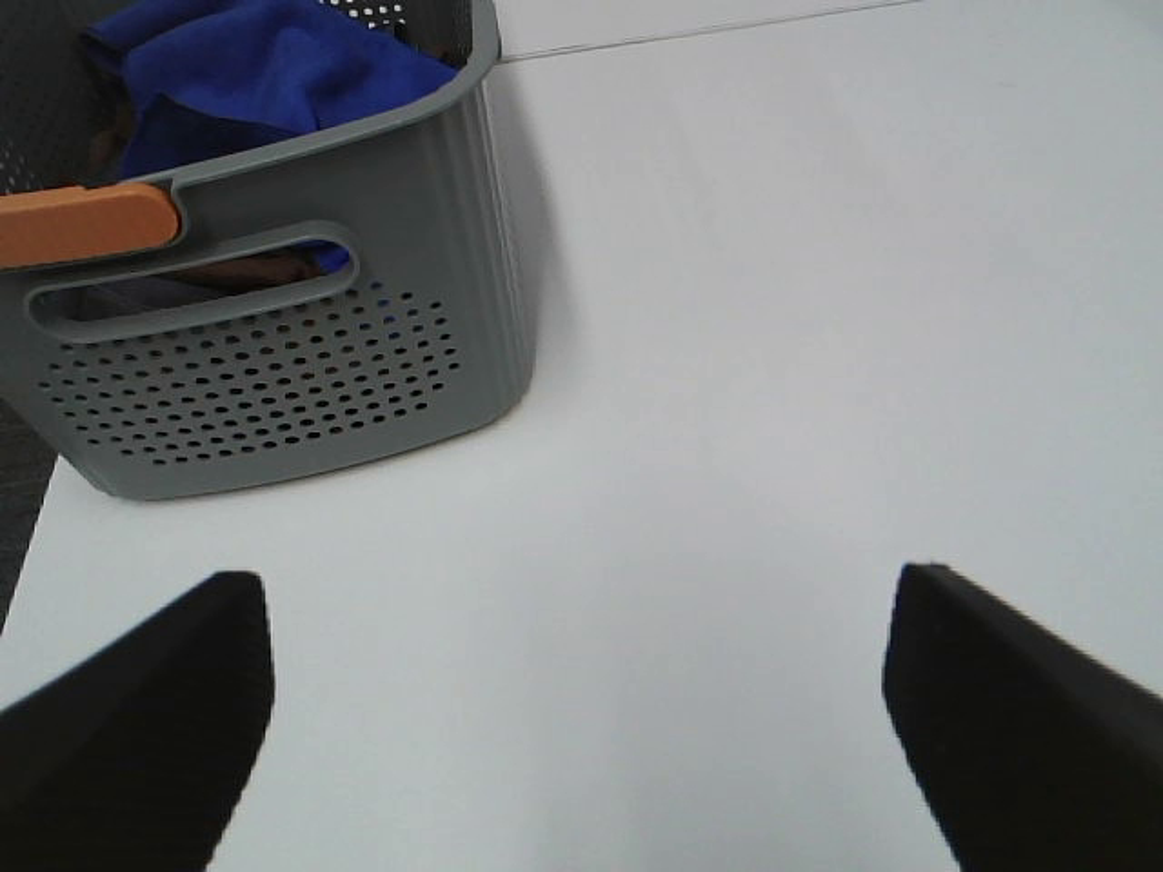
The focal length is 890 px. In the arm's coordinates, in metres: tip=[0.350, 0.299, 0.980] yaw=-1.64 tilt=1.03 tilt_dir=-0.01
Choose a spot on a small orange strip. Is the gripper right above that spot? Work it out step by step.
Small orange strip: at (82, 220)
Going straight down, the gripper lands: below the image
Gap right in the image ≈ -0.170 m
Gap up in the image ≈ 0.182 m
Image right, in the arm's axes = (cos(yaw), sin(yaw)) = (cos(-1.64), sin(-1.64)) = (-0.069, -0.998)
Image up, in the arm's axes = (-sin(yaw), cos(yaw)) = (0.998, -0.069)
Move = gap right × image right + gap up × image up = -0.170 × (-0.069, -0.998) + 0.182 × (0.998, -0.069) = (0.193, 0.157) m
New position = tip + move = (0.350, 0.299) + (0.193, 0.157) = (0.543, 0.456) m
Length of the move = √(0.193² + 0.157²) = 0.249 m
Lined up (within 0.02 m)? 0.249 ≥ 0.02, so no
